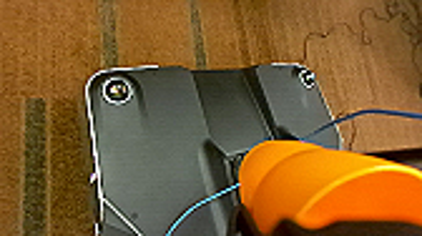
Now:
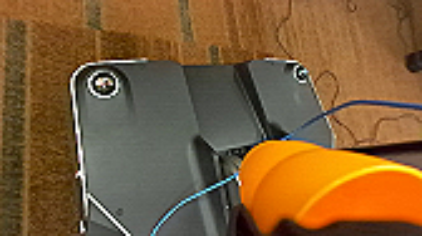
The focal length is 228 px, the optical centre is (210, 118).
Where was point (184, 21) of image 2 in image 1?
[197, 52]
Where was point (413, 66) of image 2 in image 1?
out of view
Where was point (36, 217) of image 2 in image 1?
out of view
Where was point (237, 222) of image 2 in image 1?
on the gripper
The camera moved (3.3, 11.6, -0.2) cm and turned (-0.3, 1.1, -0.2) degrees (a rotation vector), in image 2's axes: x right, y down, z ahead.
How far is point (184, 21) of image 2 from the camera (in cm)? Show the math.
Same point in image 1: (197, 52)
Lens distortion: small
With the camera's turn undone = (197, 52) rotated by (0.3, -1.1, 0.2) degrees = (193, 51)
Disparity in y = 51 - 21 = 30 px
Pixels from centre = 51 - 118 = -67 px
Depth = (focal length · move down - pixels from centre · move ahead) / disparity = (228 · 11.6 - (-67) · (-0.2)) / 30 = (2644.8 - 13.4) / 30 = 2631.4 / 30 = 87.7 cm
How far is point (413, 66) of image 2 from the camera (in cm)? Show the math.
Same point in image 1: out of view, so can't triangulate
Estimated depth ≈ 166.9 cm
